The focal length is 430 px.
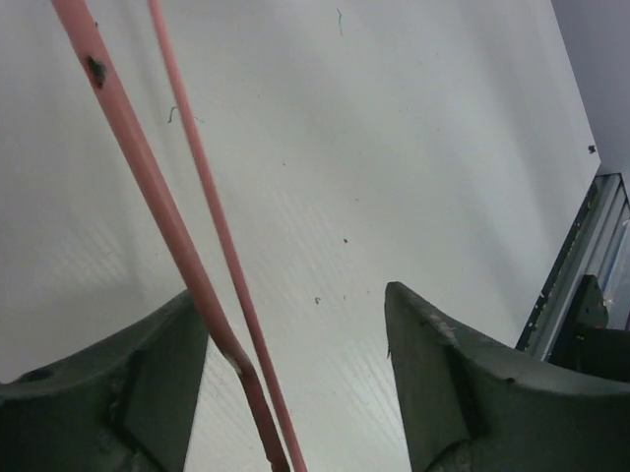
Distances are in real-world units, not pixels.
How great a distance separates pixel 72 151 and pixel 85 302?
0.193 feet

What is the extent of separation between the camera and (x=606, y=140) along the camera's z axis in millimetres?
596

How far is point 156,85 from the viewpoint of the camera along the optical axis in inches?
7.35

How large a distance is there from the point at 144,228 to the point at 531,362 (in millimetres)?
152

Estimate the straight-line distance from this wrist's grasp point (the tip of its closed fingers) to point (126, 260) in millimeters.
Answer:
76

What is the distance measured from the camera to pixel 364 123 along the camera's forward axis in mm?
274

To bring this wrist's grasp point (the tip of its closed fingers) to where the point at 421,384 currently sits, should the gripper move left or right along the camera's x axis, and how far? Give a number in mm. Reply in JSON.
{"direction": "right", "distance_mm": 32}

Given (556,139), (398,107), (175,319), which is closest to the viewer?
(175,319)

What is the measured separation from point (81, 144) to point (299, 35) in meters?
0.14

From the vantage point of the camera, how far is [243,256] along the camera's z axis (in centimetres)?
20.9

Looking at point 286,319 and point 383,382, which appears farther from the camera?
point 383,382

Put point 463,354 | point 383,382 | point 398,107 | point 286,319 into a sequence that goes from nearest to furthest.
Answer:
point 463,354, point 286,319, point 383,382, point 398,107

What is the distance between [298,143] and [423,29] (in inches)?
6.52

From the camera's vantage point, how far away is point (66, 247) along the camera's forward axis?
0.520 feet

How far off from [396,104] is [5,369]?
26.3cm

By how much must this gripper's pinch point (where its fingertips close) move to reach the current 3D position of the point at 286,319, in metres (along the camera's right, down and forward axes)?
(-0.009, 0.024, 0.074)

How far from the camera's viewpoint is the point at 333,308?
24.4 centimetres

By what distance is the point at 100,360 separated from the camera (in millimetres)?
80

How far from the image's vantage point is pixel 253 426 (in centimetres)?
20.4

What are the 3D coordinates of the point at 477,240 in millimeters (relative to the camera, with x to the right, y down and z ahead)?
(133, 4, 352)

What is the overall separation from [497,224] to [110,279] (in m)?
0.32

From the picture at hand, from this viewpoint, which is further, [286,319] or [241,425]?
[286,319]

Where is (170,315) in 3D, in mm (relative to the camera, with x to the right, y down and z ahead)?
(-37, 20, 107)

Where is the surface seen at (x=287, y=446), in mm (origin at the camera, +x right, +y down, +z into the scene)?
(-14, 108, 217)

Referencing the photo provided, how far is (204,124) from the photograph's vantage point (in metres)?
0.20

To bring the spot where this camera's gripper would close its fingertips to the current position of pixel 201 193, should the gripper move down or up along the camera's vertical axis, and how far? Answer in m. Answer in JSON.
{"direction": "up", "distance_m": 0.039}
